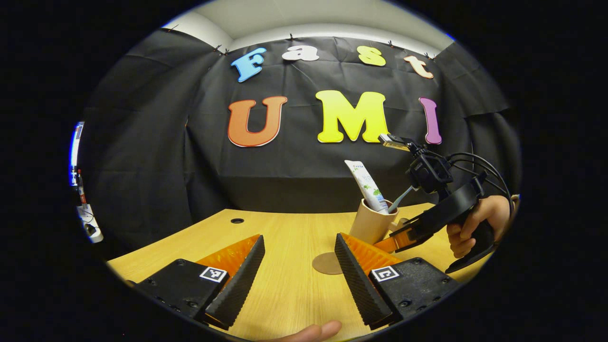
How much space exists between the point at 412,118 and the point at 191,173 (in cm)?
109.2

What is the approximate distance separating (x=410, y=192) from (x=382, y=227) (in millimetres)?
514

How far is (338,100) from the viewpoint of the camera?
606 millimetres

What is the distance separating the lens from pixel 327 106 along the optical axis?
2.002 ft

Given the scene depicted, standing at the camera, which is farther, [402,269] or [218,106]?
[218,106]

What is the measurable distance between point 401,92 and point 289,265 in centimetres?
94.1

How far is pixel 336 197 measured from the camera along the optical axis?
2.002 ft

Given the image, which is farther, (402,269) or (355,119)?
(355,119)

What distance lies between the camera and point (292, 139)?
2.014 ft

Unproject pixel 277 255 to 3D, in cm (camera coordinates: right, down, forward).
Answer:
(-5.3, 20.8, 29.1)

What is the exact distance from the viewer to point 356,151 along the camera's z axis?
0.602 meters

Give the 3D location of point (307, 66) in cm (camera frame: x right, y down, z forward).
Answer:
(3.2, -64.4, 62.1)

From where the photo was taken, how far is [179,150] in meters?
0.507

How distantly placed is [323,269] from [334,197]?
0.397 m

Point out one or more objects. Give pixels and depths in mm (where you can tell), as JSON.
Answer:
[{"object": "round brown coaster", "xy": [327, 262], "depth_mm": 259}, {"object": "pale blue toothbrush", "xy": [402, 195]}, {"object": "wooden desktop", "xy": [284, 232], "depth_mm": 418}, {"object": "power strip", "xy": [90, 228]}, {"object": "white toothpaste tube", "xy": [366, 185]}, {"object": "beige cup", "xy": [367, 227], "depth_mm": 252}]

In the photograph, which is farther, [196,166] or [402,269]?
[196,166]

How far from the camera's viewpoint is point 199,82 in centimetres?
54.8

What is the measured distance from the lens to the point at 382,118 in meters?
0.586
